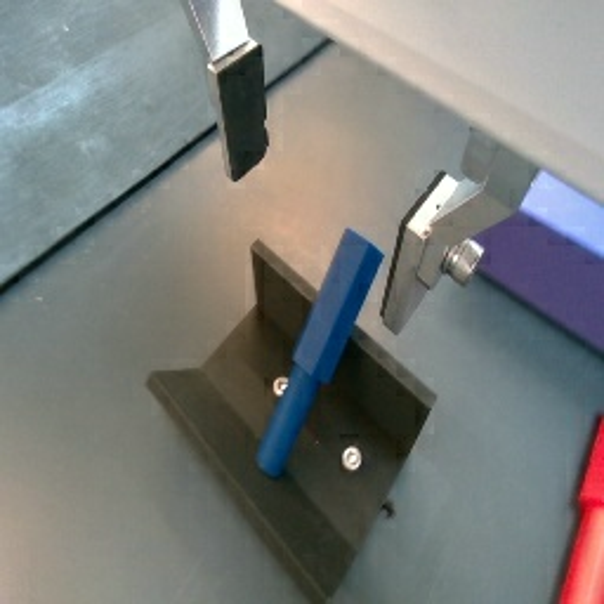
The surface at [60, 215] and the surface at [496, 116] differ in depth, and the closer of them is the surface at [496, 116].
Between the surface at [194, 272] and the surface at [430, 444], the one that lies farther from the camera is the surface at [194, 272].
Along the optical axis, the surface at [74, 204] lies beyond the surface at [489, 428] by 6.9 centimetres.
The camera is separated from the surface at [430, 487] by 20.2 centimetres.
